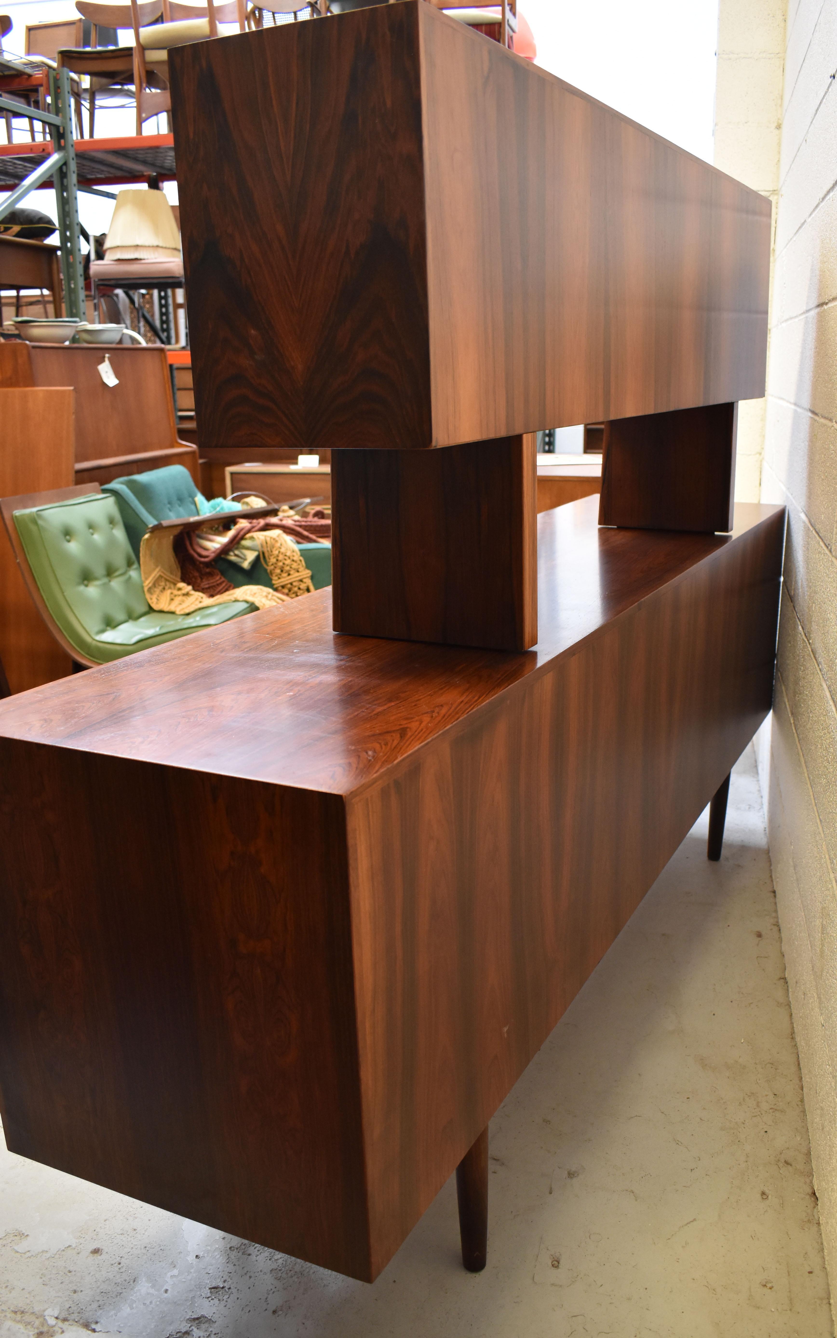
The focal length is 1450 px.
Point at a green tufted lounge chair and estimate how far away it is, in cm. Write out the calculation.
Pixel: (180, 505)
Endpoints: (107, 483), (330, 582)
Size in the image = √((330 - 107)² + (582 - 483)²) = 244 px
True size ≈ 71.1 cm
Distance = focal length × true size / size in the image = 1450 × 71.1 / 244 = 422.5 cm
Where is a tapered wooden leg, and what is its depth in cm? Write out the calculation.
Pixel: (474, 1203)
Endpoints: (472, 1271), (486, 1124)
Size in the image = √((486 - 472)² + (1271 - 1124)²) = 148 px
True size ≈ 18.0 cm
Distance = focal length × true size / size in the image = 1450 × 18.0 / 148 = 176.4 cm
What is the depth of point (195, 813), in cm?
142.4
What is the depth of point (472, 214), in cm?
145.7
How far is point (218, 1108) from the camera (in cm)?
148.9
